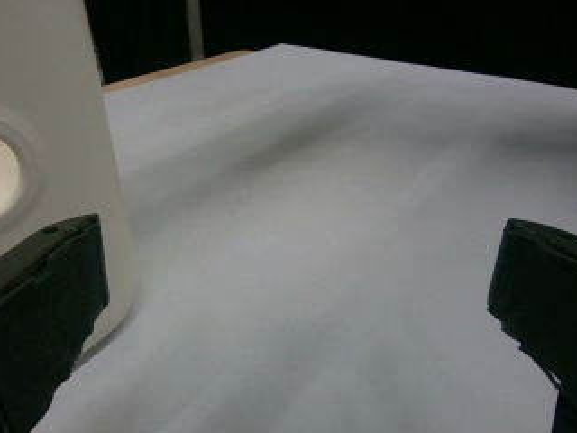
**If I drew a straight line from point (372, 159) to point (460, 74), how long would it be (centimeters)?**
~33.5 cm

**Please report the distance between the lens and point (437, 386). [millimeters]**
~171 mm

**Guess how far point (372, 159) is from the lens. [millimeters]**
~346 mm

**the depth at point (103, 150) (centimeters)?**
~14.9 cm

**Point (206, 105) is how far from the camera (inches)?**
~17.5 in

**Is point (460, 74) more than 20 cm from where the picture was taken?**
Yes

